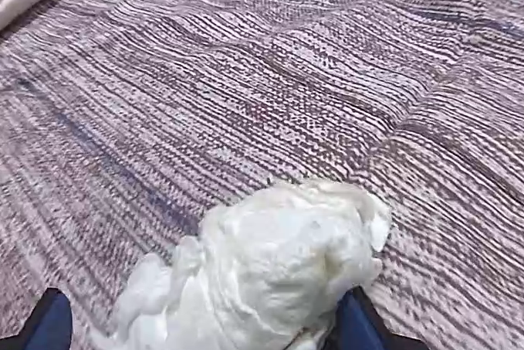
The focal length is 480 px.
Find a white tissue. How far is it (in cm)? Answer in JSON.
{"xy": [245, 299], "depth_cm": 11.2}
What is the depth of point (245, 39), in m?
0.242
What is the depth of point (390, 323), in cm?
12.5
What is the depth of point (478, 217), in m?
0.136
